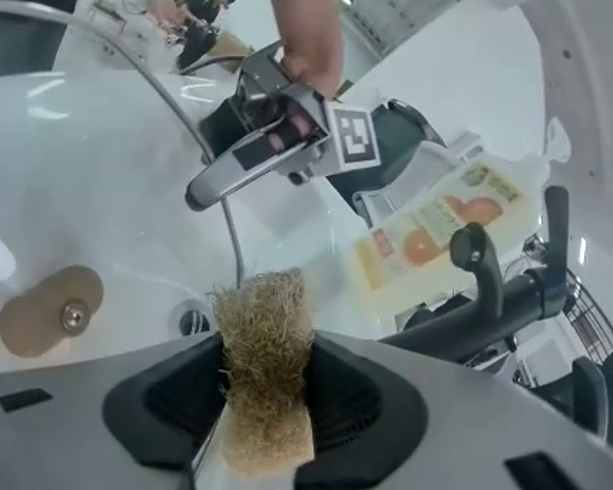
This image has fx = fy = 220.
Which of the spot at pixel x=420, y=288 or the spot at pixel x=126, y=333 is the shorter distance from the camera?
the spot at pixel x=126, y=333
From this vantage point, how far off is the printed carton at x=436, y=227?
21.5cm
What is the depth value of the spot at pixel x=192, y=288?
22.0cm
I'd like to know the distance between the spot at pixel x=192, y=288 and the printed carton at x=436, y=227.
26.9cm
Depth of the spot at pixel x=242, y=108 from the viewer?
19.2cm
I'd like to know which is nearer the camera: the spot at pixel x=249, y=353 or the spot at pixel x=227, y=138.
the spot at pixel x=249, y=353
